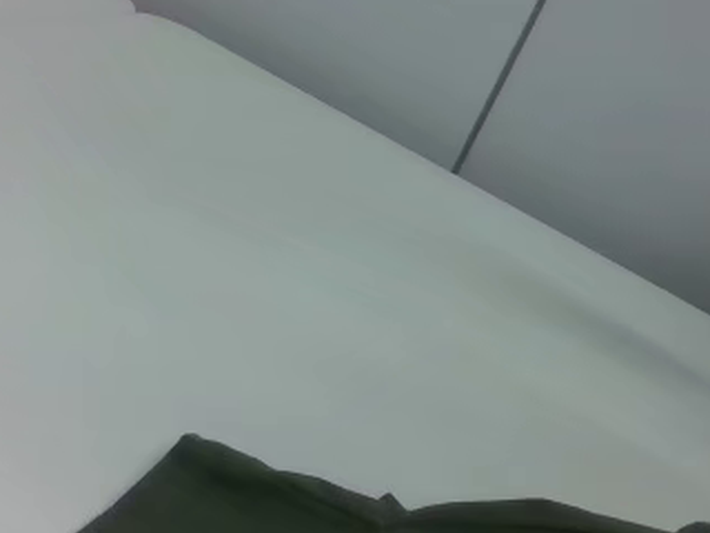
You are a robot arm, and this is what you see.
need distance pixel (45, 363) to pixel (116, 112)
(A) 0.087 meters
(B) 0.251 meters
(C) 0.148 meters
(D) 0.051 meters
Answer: B
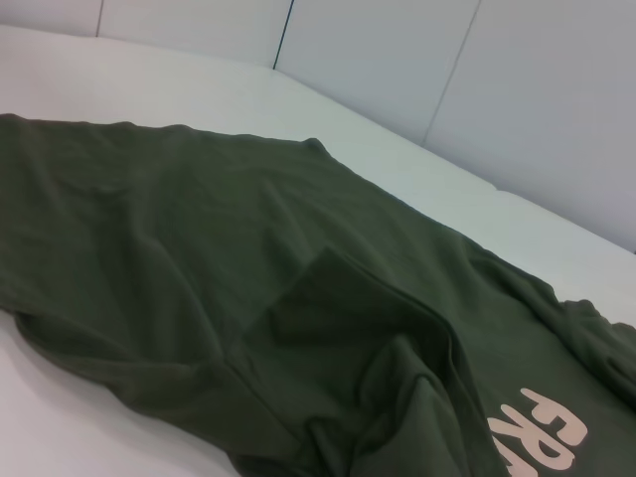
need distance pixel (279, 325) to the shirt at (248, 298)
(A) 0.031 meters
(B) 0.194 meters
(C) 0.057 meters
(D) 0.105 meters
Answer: D
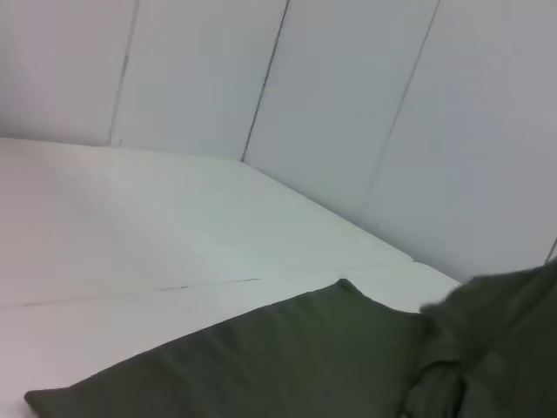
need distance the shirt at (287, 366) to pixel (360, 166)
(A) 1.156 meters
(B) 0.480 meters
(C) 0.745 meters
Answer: C
